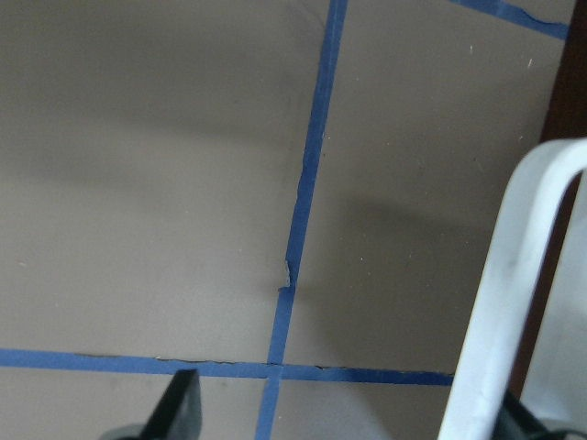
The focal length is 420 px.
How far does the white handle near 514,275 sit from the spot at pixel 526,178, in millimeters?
32 millimeters
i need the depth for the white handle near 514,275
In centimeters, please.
13.6 centimeters
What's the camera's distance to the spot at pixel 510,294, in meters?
0.136 meters
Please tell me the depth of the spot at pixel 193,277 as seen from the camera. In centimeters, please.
24.0 centimeters
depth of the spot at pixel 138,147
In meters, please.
0.221 meters
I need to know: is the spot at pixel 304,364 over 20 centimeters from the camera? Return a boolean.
true
